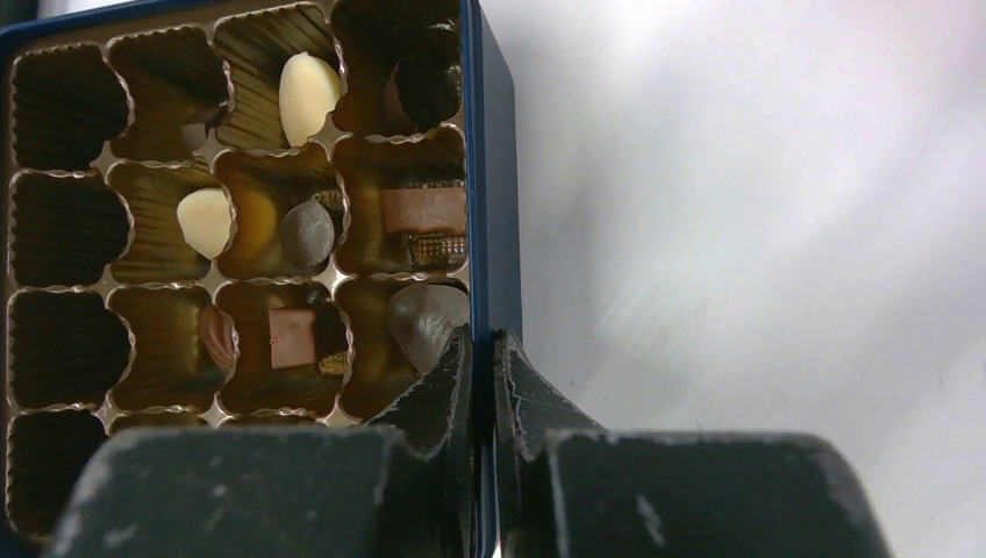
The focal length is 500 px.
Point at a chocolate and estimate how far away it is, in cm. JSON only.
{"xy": [422, 209], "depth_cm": 16.5}
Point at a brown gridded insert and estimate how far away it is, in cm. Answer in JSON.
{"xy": [114, 287], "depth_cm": 16.5}
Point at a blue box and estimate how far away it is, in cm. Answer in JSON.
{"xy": [484, 116], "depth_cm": 13.1}
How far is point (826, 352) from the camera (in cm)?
15.6
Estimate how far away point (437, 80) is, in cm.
17.1
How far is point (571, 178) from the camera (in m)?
0.182
